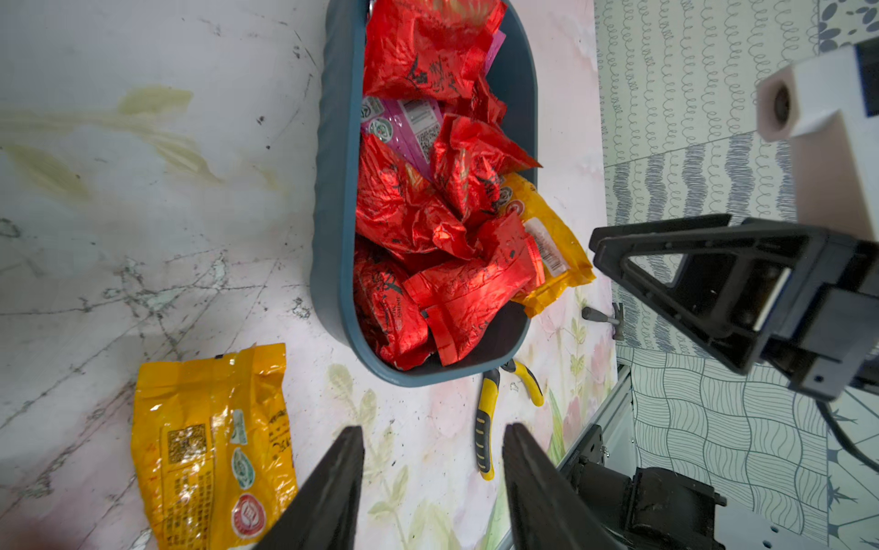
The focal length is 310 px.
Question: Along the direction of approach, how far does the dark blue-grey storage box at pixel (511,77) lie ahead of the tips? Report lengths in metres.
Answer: 0.226 m from the fingertips.

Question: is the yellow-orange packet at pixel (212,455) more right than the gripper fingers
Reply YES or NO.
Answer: NO

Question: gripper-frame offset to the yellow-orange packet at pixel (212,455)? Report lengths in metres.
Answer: Go 0.091 m to the left, 0.033 m down and 0.018 m forward.

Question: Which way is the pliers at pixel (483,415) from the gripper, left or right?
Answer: I'd say right.

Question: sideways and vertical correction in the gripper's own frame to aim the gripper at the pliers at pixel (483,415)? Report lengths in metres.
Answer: The alignment correction needed for the pliers at pixel (483,415) in the gripper's frame is 0.046 m to the right and 0.153 m down.

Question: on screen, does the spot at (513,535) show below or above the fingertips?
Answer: The spot at (513,535) appears below the fingertips in the photo.

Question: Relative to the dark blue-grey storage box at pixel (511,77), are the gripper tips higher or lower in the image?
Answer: The gripper tips are lower in the image.

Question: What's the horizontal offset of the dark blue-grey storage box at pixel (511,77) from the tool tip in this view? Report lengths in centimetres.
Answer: It comes to 6.3 cm to the right.

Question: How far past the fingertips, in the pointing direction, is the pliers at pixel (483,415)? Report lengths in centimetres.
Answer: The pliers at pixel (483,415): 13.4 cm.

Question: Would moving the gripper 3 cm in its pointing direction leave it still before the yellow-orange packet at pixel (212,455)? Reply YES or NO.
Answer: NO

